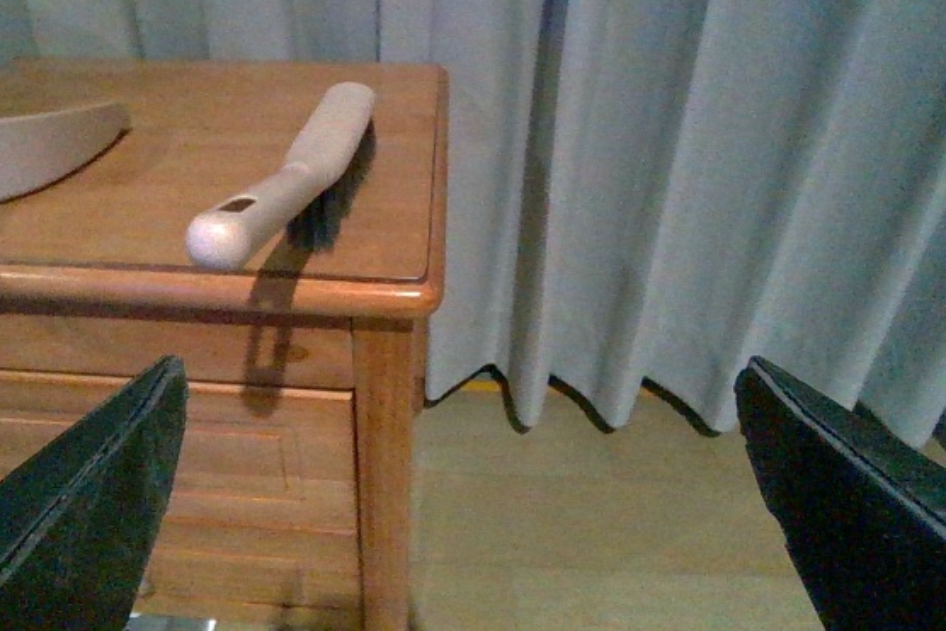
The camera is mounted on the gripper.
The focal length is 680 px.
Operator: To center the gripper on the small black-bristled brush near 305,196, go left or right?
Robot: Left
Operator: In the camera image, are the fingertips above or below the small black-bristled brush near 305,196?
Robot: Below
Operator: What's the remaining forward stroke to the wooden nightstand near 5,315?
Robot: Approximately 276 mm
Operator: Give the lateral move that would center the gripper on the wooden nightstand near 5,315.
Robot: 268 mm to the left
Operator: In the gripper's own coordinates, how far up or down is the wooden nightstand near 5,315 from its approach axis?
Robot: 199 mm down
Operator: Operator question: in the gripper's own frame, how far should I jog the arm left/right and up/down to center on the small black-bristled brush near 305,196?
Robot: 58 mm to the left, 87 mm down
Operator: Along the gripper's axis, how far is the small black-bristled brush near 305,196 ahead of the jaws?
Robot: Approximately 231 mm
